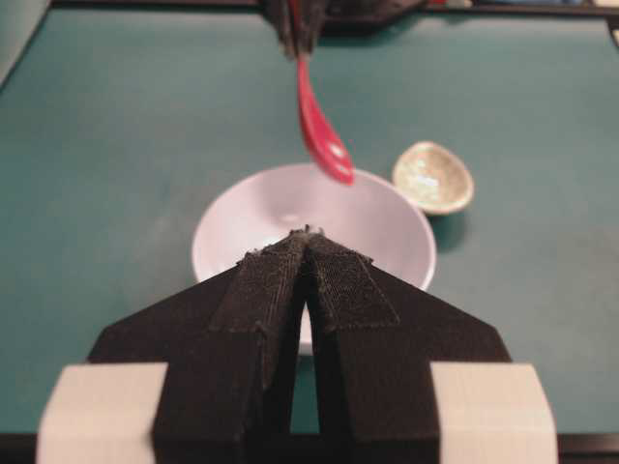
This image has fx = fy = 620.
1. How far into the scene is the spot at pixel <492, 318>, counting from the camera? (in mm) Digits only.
392
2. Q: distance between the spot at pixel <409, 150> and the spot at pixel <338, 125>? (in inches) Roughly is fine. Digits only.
3
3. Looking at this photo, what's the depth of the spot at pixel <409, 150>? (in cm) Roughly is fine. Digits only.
49
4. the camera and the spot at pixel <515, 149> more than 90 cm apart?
Nope.
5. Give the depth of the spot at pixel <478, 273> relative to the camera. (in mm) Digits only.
421
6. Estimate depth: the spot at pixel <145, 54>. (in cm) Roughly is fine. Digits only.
62
